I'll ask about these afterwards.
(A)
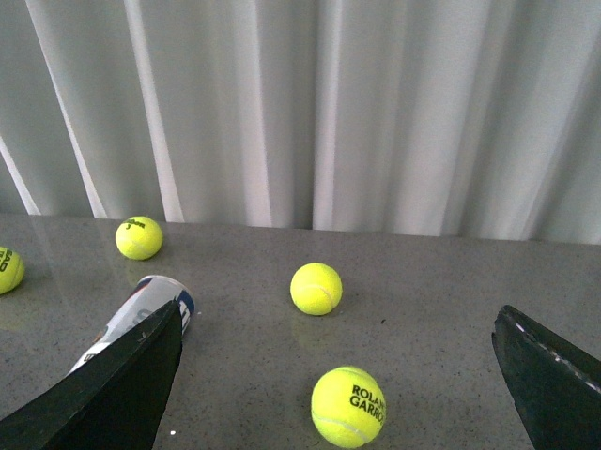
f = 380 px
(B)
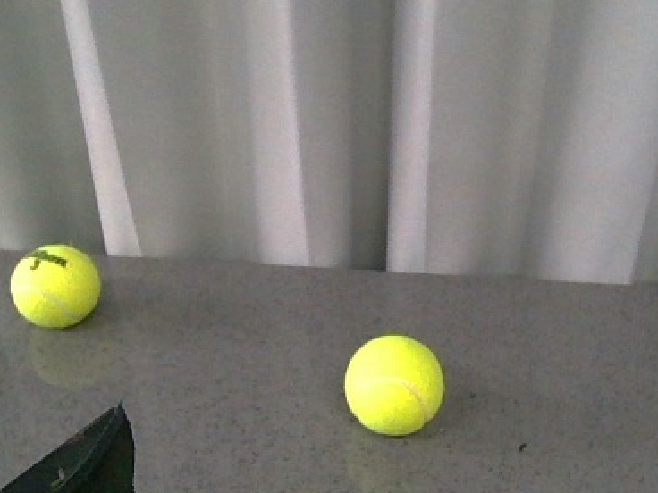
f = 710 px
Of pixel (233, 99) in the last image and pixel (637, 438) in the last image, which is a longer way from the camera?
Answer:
Pixel (233, 99) in the last image is more distant.
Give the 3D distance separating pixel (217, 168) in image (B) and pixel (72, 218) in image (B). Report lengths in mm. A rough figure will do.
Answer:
Best guess: 173 millimetres.
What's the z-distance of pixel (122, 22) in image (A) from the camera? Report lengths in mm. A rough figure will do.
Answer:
I'd say 551 millimetres.
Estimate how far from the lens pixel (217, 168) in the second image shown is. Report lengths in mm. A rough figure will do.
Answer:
Somewhere near 700 millimetres.
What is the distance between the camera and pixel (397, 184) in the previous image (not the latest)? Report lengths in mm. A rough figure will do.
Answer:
Around 667 millimetres.
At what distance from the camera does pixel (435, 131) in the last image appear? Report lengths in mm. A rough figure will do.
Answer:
Pixel (435, 131) in the last image sits about 609 millimetres away.
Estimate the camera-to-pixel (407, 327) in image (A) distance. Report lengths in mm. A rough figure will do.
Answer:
Maybe 485 millimetres.
